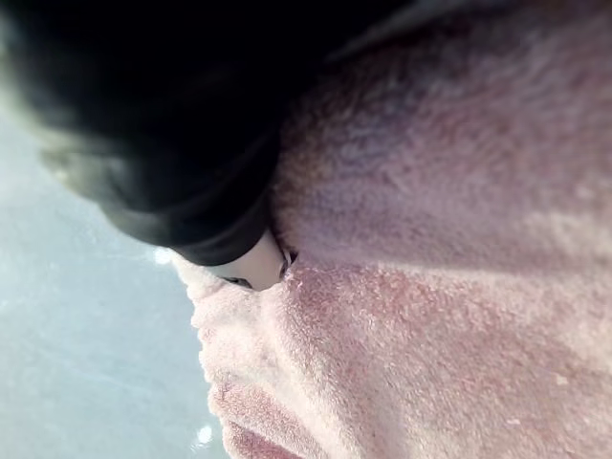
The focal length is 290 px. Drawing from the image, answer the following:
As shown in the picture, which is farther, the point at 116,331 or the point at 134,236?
the point at 116,331

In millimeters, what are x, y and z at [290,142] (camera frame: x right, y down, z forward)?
(-2, -25, 71)

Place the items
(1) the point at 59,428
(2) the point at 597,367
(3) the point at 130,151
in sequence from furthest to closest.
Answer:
(1) the point at 59,428, (2) the point at 597,367, (3) the point at 130,151

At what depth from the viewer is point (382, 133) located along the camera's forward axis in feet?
0.205

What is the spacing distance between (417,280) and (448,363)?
26 mm

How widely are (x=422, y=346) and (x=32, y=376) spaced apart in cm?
43.9

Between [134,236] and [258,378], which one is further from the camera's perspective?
[258,378]

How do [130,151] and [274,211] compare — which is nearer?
[130,151]

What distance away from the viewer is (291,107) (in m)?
0.066

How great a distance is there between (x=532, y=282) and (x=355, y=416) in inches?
2.58

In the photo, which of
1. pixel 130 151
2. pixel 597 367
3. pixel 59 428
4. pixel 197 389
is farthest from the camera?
pixel 59 428

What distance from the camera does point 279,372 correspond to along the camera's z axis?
103 mm

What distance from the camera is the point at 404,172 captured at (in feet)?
0.211

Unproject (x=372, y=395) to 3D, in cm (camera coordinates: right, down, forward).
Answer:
(2.4, 5.0, 9.3)

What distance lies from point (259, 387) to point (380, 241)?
78 millimetres

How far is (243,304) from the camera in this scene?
0.106m

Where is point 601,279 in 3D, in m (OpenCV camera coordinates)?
(0.066, 0.008, 0.061)

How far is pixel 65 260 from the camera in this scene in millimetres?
318

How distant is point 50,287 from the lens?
0.323m

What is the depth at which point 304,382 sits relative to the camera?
96 millimetres

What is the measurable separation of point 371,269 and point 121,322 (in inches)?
12.03

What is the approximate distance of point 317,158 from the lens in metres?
0.071

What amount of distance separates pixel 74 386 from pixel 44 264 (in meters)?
0.140
